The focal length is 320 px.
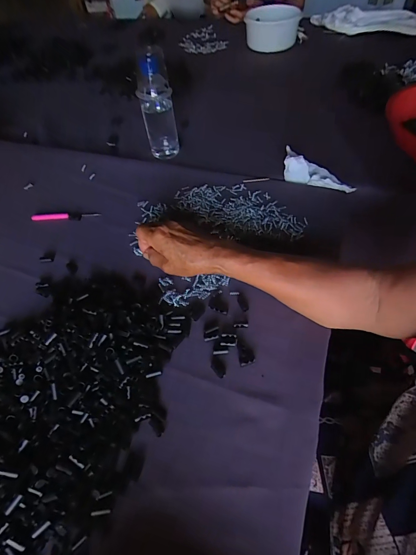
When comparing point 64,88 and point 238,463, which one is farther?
point 64,88

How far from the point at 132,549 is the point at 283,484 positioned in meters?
0.144

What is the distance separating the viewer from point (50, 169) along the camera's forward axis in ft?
2.028

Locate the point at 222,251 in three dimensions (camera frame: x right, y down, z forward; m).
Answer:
(0.017, -0.031, 0.382)

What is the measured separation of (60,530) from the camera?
28.1 cm

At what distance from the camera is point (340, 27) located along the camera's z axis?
37.08 inches

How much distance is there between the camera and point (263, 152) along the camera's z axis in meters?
0.885

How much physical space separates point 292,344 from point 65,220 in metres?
0.408

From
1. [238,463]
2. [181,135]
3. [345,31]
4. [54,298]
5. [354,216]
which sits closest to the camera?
[238,463]

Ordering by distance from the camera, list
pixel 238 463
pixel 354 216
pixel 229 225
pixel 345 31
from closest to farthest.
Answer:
pixel 238 463 → pixel 229 225 → pixel 354 216 → pixel 345 31

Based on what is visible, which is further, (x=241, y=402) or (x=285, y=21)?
(x=285, y=21)

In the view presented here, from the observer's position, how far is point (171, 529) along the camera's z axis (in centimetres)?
28.0

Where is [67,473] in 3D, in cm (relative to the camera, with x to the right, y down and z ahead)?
(-13.3, 18.6, 29.9)

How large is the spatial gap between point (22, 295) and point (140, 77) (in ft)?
1.348

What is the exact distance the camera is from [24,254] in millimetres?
489

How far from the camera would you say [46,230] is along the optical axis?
1.689 feet

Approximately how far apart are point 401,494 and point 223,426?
6.51 inches

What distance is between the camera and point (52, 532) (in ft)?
0.918

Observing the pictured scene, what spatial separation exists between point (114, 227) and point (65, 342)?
8.58 inches

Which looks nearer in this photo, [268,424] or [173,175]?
[268,424]

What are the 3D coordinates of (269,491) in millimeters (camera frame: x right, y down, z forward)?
(57, 198, 292)

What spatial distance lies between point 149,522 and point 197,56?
1117 mm

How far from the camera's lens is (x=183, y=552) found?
0.272 m
